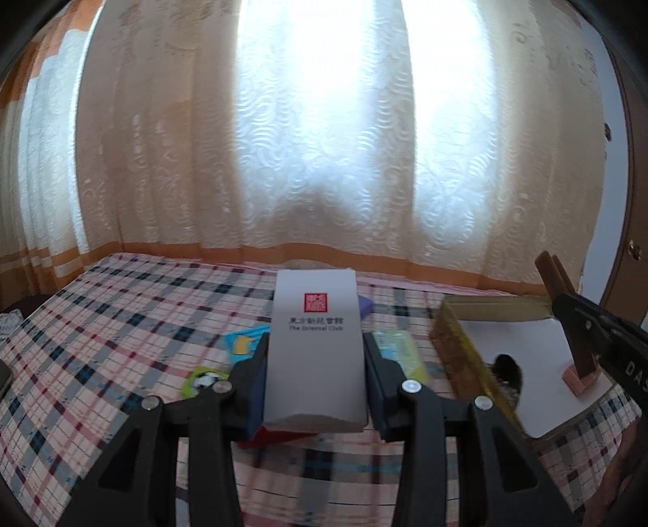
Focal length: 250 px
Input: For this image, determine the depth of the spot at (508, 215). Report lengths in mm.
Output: 315 mm.
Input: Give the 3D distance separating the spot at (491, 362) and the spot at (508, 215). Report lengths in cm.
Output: 25.5 cm.
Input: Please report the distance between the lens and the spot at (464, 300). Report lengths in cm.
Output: 26.4 cm.
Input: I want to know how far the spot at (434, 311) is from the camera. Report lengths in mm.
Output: 320 mm.
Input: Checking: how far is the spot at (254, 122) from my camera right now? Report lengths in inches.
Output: 11.4 in.
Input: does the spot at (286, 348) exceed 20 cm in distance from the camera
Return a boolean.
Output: False
